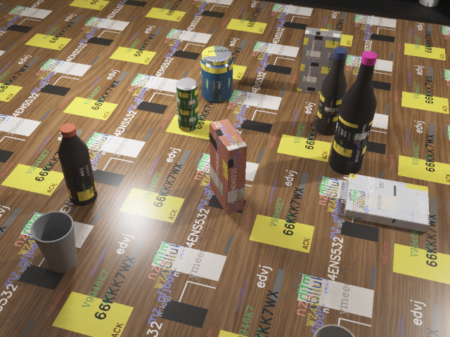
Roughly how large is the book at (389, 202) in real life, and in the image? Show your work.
Actual span: about 17.5 cm
Endpoints: (347, 195), (428, 209)
Span in the image = sqrt((428 - 347)^2 + (209 - 195)^2) = 82 px
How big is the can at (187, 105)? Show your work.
Actual span: about 13.7 cm
Endpoints: (186, 78), (188, 130)
Span in the image = sqrt((188 - 186)^2 + (130 - 78)^2) = 52 px
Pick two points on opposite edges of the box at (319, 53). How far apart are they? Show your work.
Actual span: about 18.3 cm
Endpoints: (315, 92), (323, 29)
Span in the image = sqrt((323 - 315)^2 + (92 - 29)^2) = 64 px
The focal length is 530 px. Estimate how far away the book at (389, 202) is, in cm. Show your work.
Distance = focal length * actual span / span in the image = 530 * 17.5 / 82 = 113.1 cm
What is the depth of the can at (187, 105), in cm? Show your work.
Distance = focal length * actual span / span in the image = 530 * 13.7 / 52 = 139.6 cm
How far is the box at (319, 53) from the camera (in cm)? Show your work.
Distance = focal length * actual span / span in the image = 530 * 18.3 / 64 = 151.5 cm
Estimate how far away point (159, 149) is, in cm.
131.2
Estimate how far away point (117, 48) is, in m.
1.676
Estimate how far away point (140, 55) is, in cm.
164.6
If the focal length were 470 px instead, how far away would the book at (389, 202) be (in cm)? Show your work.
Distance = focal length * actual span / span in the image = 470 * 17.5 / 82 = 100.3 cm
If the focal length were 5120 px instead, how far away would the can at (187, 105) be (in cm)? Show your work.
Distance = focal length * actual span / span in the image = 5120 * 13.7 / 52 = 1348.9 cm
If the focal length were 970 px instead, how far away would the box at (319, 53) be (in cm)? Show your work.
Distance = focal length * actual span / span in the image = 970 * 18.3 / 64 = 277.4 cm
